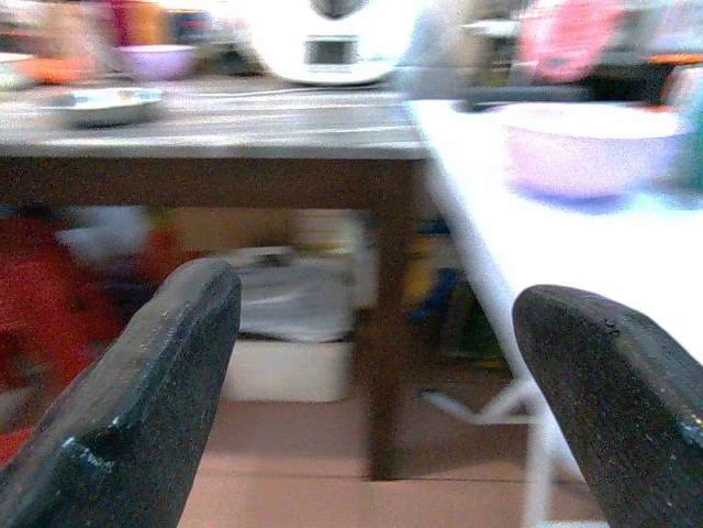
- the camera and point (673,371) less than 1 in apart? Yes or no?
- no
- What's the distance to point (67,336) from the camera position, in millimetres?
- 895 mm
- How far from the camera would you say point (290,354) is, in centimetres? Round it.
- 99 cm
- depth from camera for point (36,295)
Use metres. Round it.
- 0.85 m
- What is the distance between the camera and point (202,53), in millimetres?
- 1052 mm
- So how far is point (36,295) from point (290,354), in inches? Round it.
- 20 in
